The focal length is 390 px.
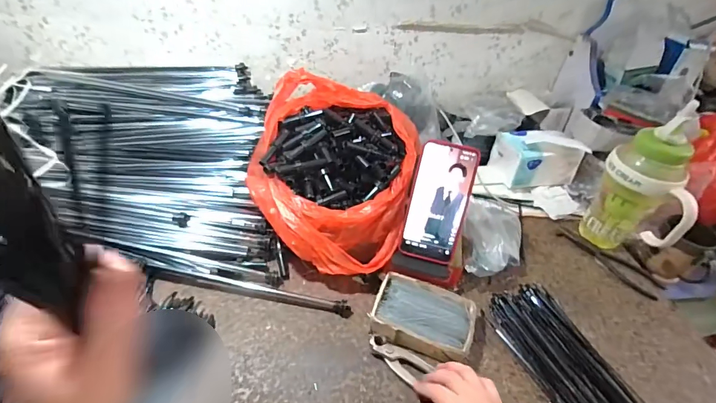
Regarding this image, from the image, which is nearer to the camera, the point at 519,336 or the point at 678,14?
the point at 519,336

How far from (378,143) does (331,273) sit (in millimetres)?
201

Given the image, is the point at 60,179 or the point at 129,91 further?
the point at 129,91

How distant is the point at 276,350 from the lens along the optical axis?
0.491 metres

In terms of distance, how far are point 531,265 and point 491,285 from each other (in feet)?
0.320

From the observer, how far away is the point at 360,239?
0.541 m

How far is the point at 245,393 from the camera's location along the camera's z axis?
449 millimetres

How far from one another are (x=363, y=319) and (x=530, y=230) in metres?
0.373

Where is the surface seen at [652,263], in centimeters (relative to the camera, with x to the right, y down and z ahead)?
(55.8, 11.7, 73.1)

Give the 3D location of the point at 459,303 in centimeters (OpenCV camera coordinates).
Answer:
(14.0, 14.1, 53.5)

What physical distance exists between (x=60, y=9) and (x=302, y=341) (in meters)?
0.690

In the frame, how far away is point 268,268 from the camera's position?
1.924ft

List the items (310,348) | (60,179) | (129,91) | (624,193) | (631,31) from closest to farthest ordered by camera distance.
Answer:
1. (310,348)
2. (60,179)
3. (624,193)
4. (129,91)
5. (631,31)

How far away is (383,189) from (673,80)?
0.723m

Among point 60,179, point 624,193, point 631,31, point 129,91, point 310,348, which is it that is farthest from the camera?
point 631,31

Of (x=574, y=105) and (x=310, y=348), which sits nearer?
(x=310, y=348)

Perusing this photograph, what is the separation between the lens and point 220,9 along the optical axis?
692 mm

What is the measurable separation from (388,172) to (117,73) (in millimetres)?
575

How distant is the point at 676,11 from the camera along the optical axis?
0.767 metres

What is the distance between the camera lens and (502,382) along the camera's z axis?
489 millimetres

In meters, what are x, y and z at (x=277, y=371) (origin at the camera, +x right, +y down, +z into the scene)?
(-0.098, 0.206, 0.470)

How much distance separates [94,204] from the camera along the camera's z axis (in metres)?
0.552

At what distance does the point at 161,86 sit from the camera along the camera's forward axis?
0.731 meters
